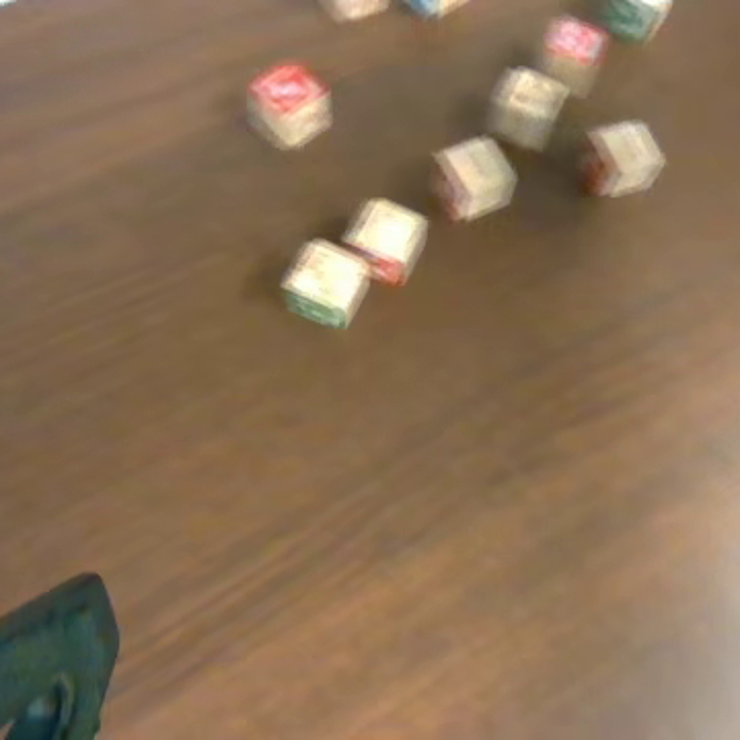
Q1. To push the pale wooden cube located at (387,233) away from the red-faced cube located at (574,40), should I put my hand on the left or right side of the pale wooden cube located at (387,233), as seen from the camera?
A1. right

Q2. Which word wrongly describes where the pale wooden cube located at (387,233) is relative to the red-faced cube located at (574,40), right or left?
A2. right

